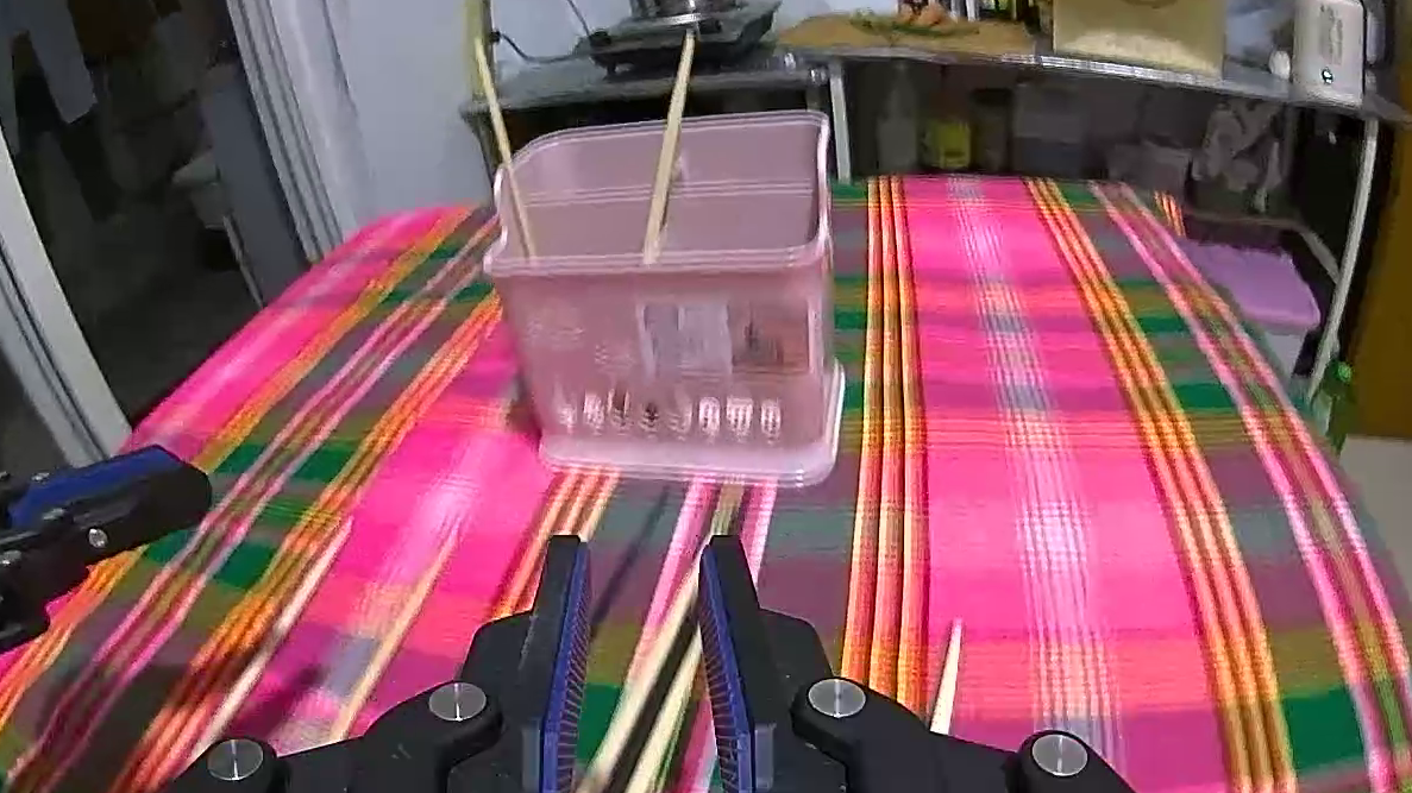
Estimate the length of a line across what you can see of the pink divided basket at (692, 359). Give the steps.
Physical size ~ 13.9 cm
Edges: (507, 317), (829, 296)
Apparent size = sqrt((829 - 507)**2 + (317 - 296)**2) = 323 px
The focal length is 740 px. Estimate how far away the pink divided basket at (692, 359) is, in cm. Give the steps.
Distance from the camera = focal length * physical size / apparent size = 740 * 13.9 / 323 = 31.8 cm
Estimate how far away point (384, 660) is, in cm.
27.3
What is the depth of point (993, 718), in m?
0.205
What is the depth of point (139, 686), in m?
0.268
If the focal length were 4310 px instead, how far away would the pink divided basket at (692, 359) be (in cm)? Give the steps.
Distance from the camera = focal length * physical size / apparent size = 4310 * 13.9 / 323 = 185.5 cm
